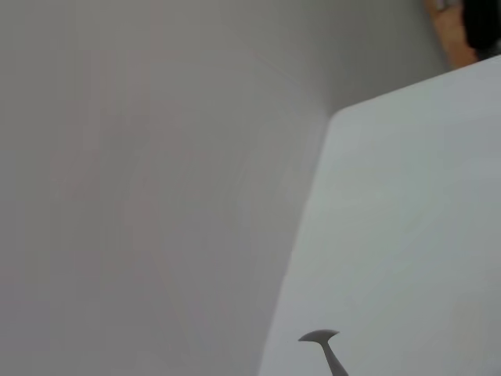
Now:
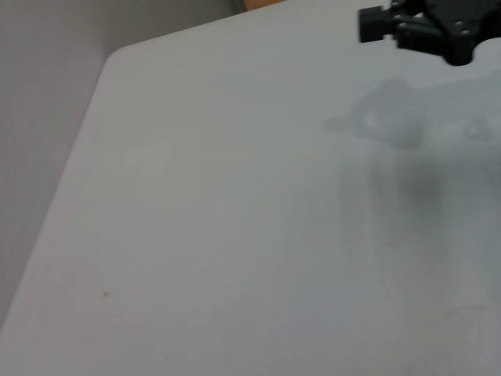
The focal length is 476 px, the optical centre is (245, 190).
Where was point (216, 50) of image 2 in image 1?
[430, 104]
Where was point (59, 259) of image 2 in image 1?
[313, 275]
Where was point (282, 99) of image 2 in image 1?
[497, 144]
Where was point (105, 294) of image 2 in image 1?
[352, 302]
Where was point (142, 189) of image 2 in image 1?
[373, 223]
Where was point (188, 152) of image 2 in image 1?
[411, 192]
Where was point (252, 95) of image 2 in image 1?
[467, 142]
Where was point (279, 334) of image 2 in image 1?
out of view
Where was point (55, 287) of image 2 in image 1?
[313, 295]
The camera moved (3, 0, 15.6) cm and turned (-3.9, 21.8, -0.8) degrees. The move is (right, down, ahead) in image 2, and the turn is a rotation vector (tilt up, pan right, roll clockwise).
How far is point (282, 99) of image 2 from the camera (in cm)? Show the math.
Match in image 1: (497, 144)
Lens distortion: small
Corrected for the turn = (497, 144) rotated by (3.9, -21.8, 0.8) degrees = (298, 120)
Parallax in y = 120 - 99 = 21 px
Pixels from centre = 120 - 190 = -70 px
Depth = (focal length × move down - pixels from centre × move ahead) / parallax = (476 × 0 - (-70) × 15.6) / 21 = (0 - (-1092)) / 21 = 1092 / 21 = 52.0 cm
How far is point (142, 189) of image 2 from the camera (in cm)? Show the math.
Match in image 1: (373, 223)
Lens distortion: small
Corrected for the turn = (373, 223) rotated by (3.9, -21.8, 0.8) degrees = (188, 190)
Parallax in x = 188 - 142 = 46 px
Pixels from centre = 188 - 245 = -57 px
Depth = (focal length × move right - pixels from centre × move ahead) / parallax = (476 × 3 - (-57) × 15.6) / 46 = (1428 - (-889.2)) / 46 = 2317.2 / 46 = 50.4 cm
